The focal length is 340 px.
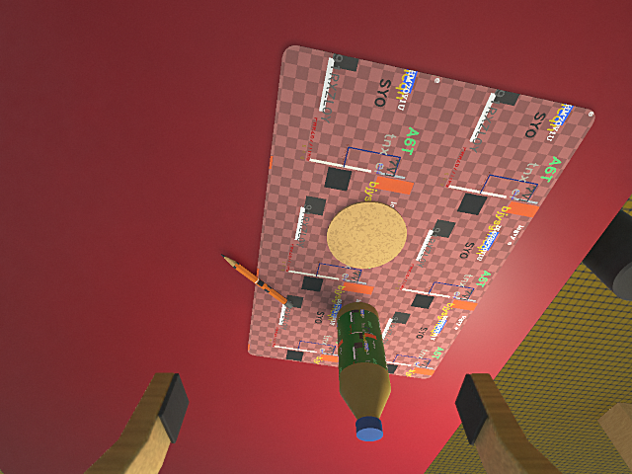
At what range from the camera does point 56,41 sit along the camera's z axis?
1.067ft

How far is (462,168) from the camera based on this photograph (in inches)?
15.14

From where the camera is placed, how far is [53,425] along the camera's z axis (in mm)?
736

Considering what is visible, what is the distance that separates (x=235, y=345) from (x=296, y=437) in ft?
1.067

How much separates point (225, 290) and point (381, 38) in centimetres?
38.0

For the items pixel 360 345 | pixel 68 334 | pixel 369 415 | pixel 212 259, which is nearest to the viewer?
pixel 369 415

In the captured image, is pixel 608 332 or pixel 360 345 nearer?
pixel 360 345

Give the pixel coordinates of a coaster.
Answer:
(366, 234)

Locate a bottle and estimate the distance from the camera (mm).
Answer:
(362,367), 413 mm

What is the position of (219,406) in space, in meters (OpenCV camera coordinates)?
(-0.194, 0.341, 0.679)

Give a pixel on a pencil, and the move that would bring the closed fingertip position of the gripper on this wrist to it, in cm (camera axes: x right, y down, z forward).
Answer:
(259, 282), offset (-8.2, 1.2, 35.9)

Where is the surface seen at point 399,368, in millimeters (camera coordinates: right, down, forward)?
(147, 232, 593)

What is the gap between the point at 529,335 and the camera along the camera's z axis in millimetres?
1906

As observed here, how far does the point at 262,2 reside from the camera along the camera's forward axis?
0.304 m

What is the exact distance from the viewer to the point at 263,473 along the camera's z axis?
0.847 meters

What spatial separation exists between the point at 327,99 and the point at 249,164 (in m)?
0.115

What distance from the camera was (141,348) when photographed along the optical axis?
581 mm

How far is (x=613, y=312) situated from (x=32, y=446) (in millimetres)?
2467

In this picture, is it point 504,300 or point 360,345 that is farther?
point 504,300

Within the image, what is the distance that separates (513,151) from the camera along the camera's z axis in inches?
14.66
